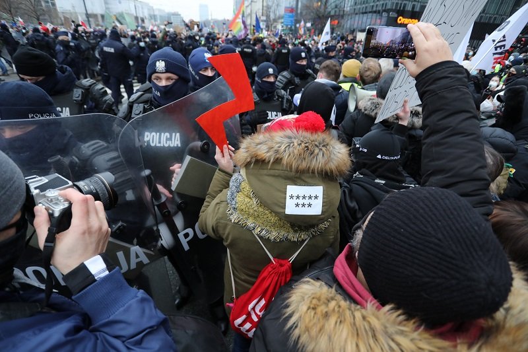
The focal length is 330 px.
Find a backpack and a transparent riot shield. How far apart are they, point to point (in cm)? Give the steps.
Backpack: pixel (259, 293), depth ≈ 90.0 cm
Transparent riot shield: pixel (184, 208), depth ≈ 122.9 cm
Gap in the image plane ≈ 34.7 cm
Depth gap = 122.9 − 90.0 = 32.9 cm
Total distance = √(gap in the image plane² + depth gap²) = √(34.7² + 32.9²) = 47.8 cm
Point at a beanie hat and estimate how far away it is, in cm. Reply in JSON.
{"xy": [434, 257], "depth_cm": 49.2}
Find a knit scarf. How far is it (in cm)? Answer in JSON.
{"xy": [264, 216], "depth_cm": 86.7}
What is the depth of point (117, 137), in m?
0.946
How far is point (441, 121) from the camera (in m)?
0.734
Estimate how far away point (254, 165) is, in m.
0.857
